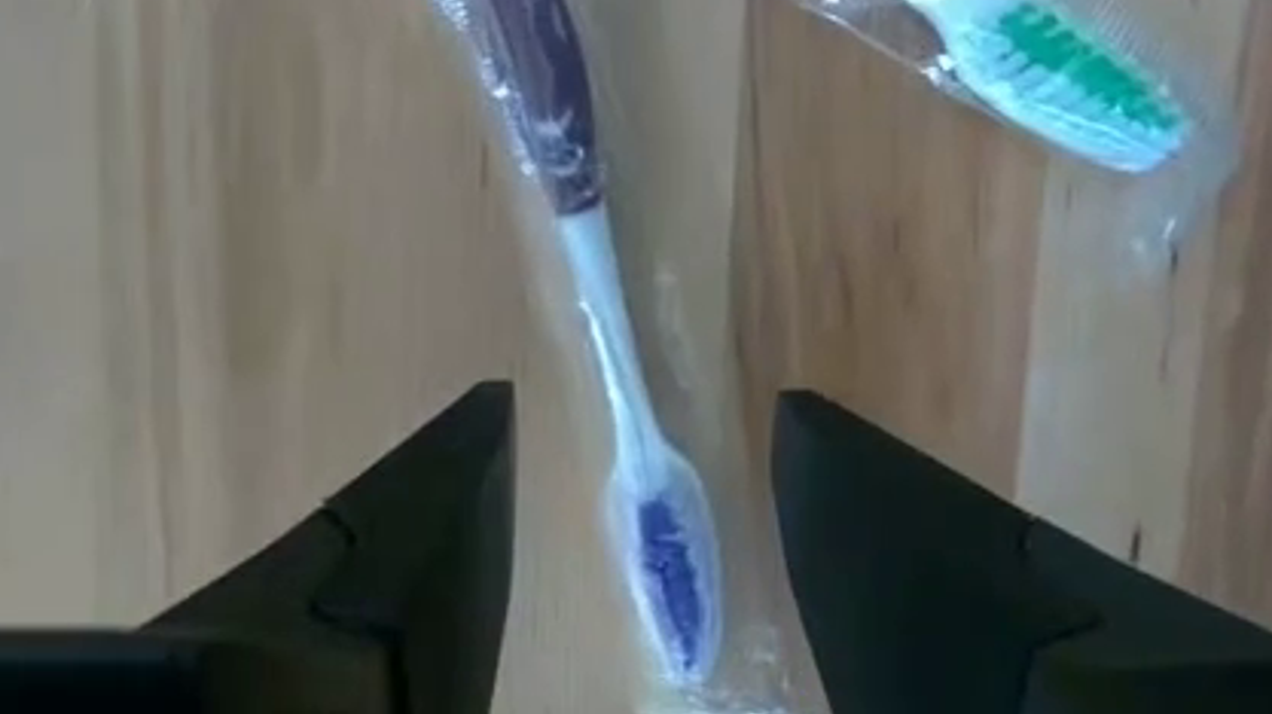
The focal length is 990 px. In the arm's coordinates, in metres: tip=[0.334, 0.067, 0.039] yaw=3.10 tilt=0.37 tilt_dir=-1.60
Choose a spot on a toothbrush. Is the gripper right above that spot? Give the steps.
Toothbrush: at (559, 147)
Spot straight below the gripper: (636, 419)
Offset right in the picture ≈ -0.010 m
Offset up in the picture ≈ 0.036 m
Picture right, in the arm's axes = (cos(yaw), sin(yaw)) = (cos(3.10), sin(3.10)) = (-0.999, 0.042)
Picture up, in the arm's axes = (-sin(yaw), cos(yaw)) = (-0.042, -0.999)
Move = offset right × picture right + offset up × picture up = -0.010 × (-0.999, 0.042) + 0.036 × (-0.042, -0.999) = (0.008, -0.036) m
New position = tip + move = (0.334, 0.067) + (0.008, -0.036) = (0.342, 0.031) m
Distance to move = √(0.008² + (-0.036)²) = 0.037 m
Lined up (within 0.02 m)? 0.037 ≥ 0.02, so no
